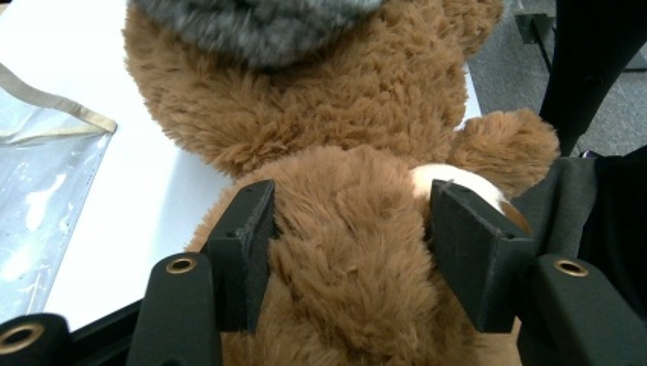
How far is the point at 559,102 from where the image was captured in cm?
40.4

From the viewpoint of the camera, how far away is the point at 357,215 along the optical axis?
0.09 metres

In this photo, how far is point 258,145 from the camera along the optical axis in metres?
0.14

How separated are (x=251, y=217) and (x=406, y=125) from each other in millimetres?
85

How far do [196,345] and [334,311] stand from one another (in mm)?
42

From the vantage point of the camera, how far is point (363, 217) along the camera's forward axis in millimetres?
92

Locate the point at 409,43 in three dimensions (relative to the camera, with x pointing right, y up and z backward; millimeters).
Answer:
(37, 60, -141)

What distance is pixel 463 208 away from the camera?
8.2cm

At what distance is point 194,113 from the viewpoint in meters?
0.14

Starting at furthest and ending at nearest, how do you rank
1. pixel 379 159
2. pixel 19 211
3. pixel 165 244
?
pixel 19 211 > pixel 165 244 > pixel 379 159

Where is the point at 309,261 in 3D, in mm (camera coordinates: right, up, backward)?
(-4, -20, -87)

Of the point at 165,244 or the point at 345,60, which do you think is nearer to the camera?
the point at 345,60

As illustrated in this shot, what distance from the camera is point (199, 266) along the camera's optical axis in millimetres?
65

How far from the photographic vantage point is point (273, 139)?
14.3 cm

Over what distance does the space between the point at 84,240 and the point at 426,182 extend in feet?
0.76

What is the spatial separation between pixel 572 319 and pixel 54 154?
1.098 ft

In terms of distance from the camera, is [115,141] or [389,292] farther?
[115,141]
